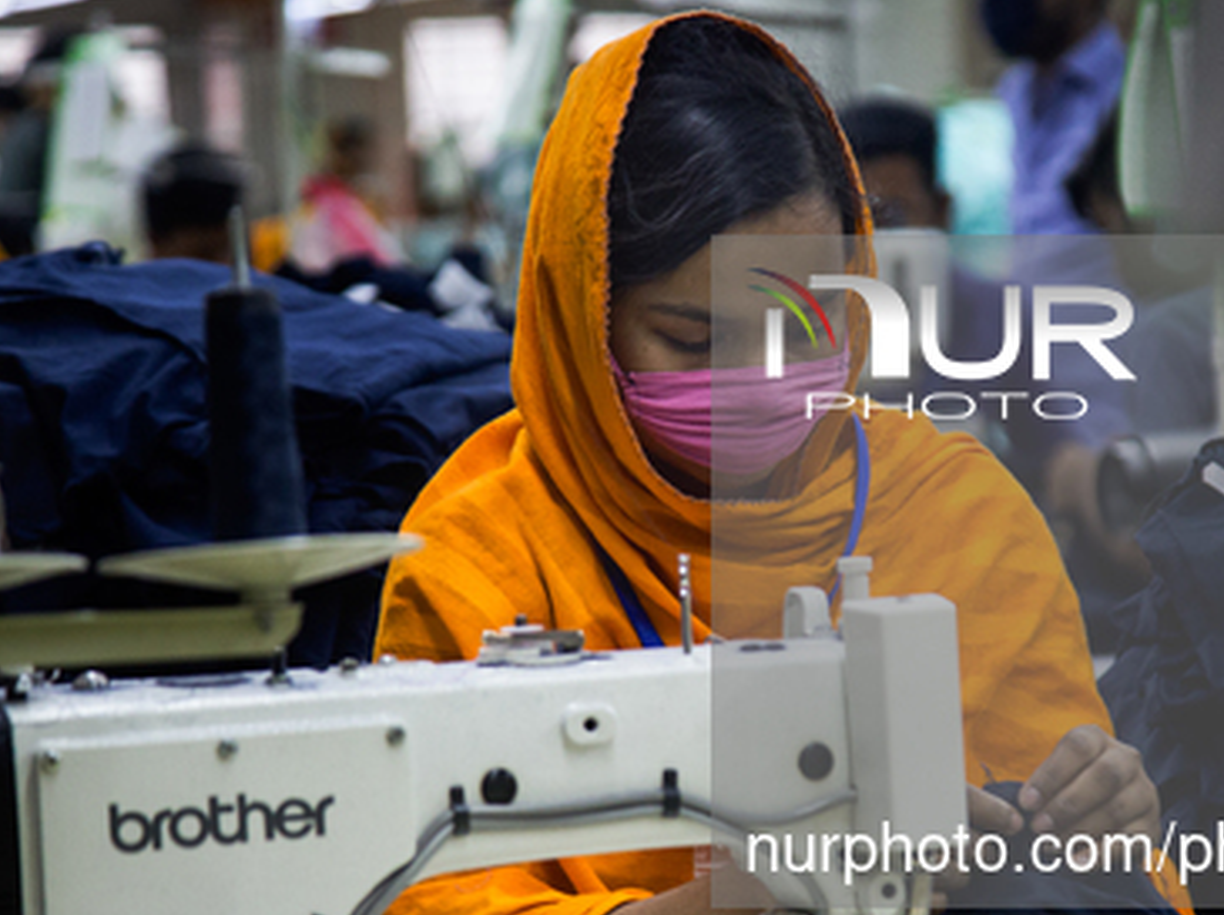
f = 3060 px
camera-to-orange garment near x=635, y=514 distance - 2.05 metres
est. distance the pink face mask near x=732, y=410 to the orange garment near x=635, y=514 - 0.11 metres
